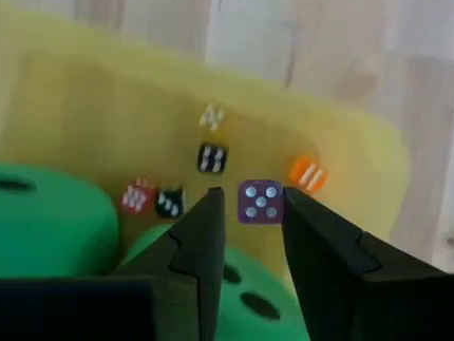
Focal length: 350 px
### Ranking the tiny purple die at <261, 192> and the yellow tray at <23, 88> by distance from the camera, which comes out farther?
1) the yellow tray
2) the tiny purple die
1

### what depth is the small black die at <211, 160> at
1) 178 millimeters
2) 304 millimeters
1

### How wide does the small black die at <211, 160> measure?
14 millimeters.

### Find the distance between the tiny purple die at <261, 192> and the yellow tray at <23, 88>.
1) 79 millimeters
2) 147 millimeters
2

